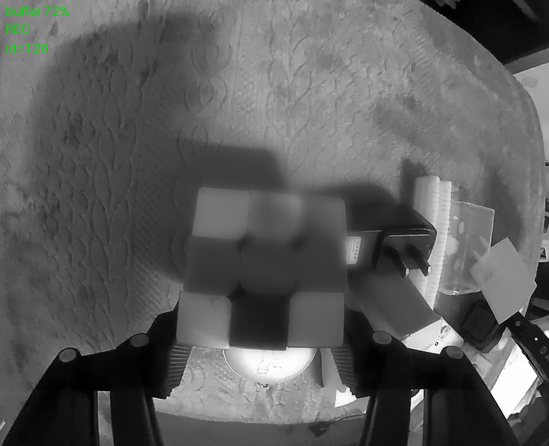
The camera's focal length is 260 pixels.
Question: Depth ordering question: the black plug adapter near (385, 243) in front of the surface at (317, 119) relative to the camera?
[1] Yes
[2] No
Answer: 1

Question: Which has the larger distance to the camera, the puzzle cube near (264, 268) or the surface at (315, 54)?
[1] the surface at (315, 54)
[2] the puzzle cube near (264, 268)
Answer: 1

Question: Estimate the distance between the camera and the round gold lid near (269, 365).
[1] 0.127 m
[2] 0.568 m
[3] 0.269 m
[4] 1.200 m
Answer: 1

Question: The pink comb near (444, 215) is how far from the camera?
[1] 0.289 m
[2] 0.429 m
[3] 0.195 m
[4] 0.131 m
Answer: 4

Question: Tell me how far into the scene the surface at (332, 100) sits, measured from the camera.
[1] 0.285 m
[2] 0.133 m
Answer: 2

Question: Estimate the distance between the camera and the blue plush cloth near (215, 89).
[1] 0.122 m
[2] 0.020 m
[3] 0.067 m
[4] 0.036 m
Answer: 1

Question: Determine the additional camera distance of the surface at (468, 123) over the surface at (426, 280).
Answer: 0.021 m

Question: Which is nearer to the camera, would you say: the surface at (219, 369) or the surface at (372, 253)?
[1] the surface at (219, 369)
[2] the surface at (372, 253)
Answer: 2

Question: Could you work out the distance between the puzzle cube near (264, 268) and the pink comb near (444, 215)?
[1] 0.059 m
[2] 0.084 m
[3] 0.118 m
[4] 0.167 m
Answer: 3

